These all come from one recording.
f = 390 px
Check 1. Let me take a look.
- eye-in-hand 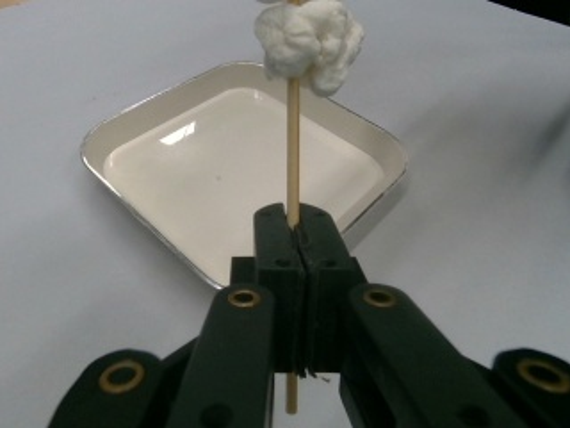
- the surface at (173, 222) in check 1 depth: 203 mm
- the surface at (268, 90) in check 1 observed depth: 284 mm
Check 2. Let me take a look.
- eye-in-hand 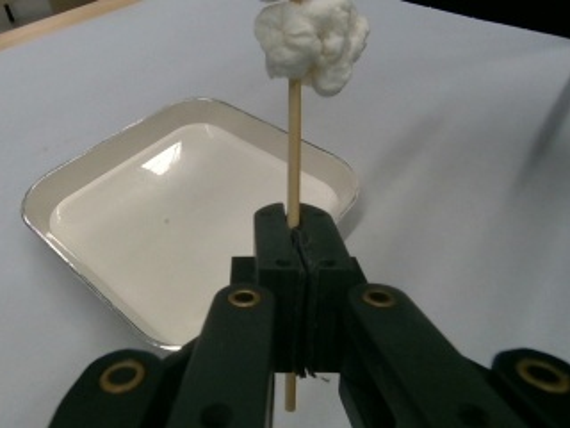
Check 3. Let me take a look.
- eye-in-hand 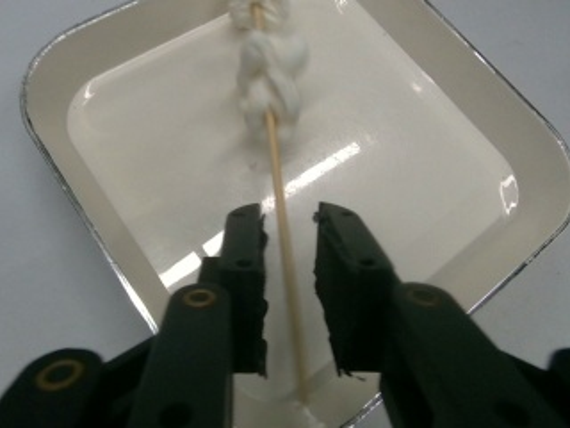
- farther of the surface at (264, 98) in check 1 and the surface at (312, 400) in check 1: The surface at (264, 98) in check 1
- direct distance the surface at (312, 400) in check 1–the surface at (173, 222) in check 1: 110 mm
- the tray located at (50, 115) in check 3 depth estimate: 124 mm
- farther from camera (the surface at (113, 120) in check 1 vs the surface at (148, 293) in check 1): The surface at (113, 120) in check 1
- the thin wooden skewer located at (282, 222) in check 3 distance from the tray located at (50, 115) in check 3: 87 mm
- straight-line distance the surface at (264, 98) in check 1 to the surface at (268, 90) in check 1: 7 mm
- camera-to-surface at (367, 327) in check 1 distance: 64 mm
